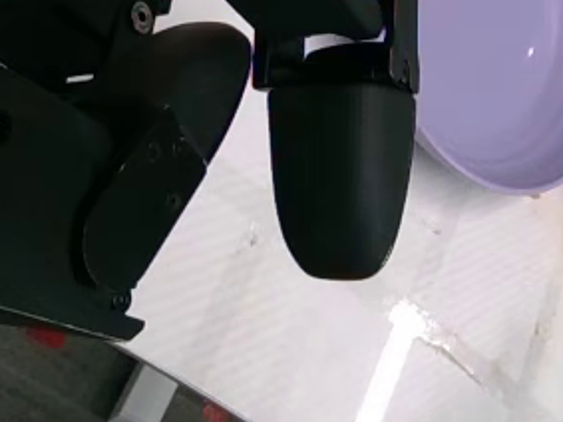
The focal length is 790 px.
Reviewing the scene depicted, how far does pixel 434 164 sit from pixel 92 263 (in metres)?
0.274

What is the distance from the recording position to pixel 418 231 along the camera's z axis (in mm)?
350

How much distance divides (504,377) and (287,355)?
0.138m

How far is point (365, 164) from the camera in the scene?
0.128 m

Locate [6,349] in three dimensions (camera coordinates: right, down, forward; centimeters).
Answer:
(-33.3, 16.6, 99.2)

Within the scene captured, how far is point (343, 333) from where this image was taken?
12.78 inches

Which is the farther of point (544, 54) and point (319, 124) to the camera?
point (544, 54)

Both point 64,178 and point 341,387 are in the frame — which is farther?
point 341,387

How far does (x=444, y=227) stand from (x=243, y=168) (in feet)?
0.377

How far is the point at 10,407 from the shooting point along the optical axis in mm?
997

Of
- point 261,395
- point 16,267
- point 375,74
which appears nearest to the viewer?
point 16,267

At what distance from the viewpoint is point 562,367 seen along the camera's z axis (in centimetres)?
42.2

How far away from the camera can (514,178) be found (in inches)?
14.28

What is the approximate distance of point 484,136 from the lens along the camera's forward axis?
0.371m

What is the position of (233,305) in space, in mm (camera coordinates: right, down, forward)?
(-17, 34, 291)

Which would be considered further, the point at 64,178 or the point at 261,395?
the point at 261,395

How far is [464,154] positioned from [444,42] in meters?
0.052

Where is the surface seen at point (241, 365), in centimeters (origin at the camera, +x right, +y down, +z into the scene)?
(-1.4, 5.5, 29.5)

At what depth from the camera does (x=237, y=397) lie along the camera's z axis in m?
0.294

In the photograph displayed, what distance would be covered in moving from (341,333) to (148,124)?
229mm

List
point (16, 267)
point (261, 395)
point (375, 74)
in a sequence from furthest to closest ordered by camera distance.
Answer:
point (261, 395)
point (375, 74)
point (16, 267)

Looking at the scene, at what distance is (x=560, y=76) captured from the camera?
15.99 inches

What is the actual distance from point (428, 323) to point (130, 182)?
0.892ft
